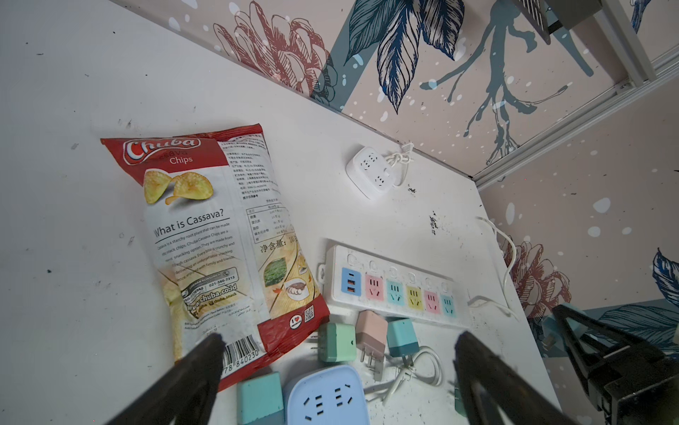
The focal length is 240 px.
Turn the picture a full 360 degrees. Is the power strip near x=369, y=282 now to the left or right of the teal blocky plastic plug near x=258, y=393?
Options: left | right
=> right
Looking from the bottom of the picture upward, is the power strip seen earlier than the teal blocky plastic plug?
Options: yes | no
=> no
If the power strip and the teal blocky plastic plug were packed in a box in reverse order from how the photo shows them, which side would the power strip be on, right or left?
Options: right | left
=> left
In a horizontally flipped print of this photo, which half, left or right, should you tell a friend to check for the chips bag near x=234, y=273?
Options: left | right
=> right
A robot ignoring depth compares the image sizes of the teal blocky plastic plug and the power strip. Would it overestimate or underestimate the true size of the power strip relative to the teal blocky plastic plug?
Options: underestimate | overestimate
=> underestimate
